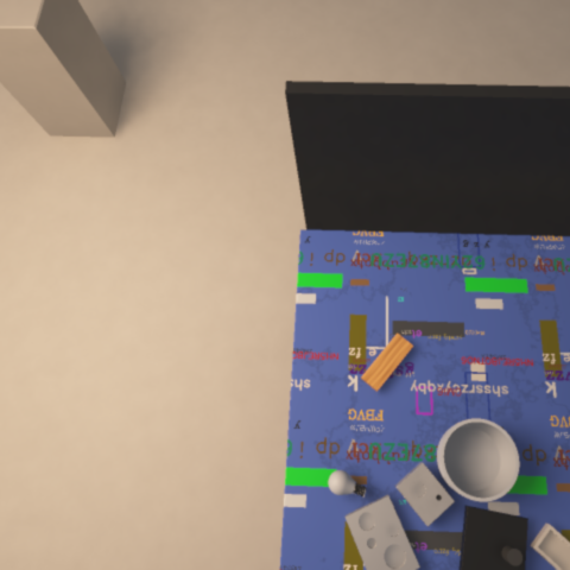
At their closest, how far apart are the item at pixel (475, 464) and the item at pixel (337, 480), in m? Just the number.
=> 0.104
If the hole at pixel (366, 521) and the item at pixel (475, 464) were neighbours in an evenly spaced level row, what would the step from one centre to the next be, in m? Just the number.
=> 0.172
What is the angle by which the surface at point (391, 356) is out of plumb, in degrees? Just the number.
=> 90
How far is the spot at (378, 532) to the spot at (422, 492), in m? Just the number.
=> 0.081
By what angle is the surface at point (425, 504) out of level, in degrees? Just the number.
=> 0
